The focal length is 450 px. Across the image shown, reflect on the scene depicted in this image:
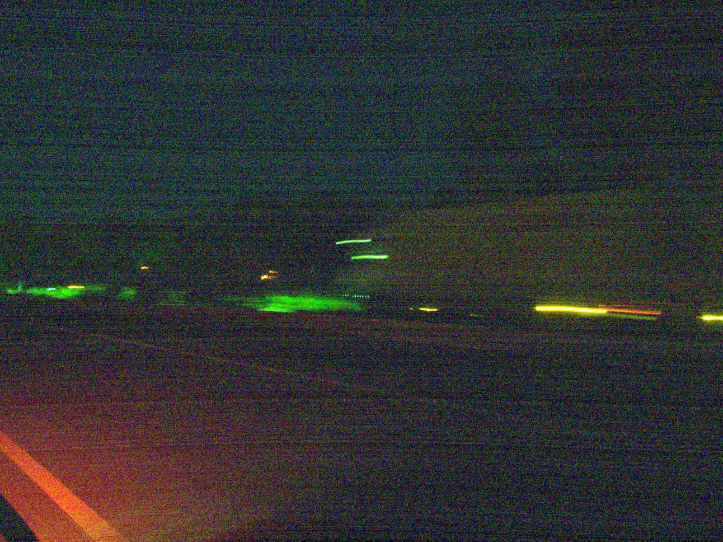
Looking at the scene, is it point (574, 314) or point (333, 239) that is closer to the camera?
point (574, 314)

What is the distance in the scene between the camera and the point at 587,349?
5209 millimetres

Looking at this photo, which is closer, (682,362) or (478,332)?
(682,362)

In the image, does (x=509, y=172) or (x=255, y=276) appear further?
(x=509, y=172)

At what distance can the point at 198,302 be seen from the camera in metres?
10.5

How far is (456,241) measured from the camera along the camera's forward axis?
48.6 feet

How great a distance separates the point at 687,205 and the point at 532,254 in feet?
12.3

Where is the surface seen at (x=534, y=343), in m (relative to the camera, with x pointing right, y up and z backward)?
(2.13, -0.87, -5.64)

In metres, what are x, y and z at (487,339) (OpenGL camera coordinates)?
(1.66, -0.88, -6.04)

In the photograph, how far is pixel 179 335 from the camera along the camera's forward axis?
34.8 feet

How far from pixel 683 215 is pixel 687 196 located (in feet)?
1.40

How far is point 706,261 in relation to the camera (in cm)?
1080

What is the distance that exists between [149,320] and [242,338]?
5.58 meters

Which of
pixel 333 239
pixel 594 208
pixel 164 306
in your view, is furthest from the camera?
pixel 333 239

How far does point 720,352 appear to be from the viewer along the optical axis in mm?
4510

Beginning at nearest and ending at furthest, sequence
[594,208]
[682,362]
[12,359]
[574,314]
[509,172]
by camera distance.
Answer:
[682,362] → [574,314] → [12,359] → [594,208] → [509,172]

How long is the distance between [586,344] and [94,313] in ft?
47.2

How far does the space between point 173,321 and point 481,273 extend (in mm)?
9128

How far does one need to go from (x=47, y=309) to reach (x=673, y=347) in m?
19.9

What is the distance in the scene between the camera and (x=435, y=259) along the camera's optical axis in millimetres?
15288

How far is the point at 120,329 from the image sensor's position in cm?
1248

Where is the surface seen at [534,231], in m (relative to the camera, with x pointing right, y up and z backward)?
(4.99, 1.12, -13.22)

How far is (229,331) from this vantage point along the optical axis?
11.0 metres
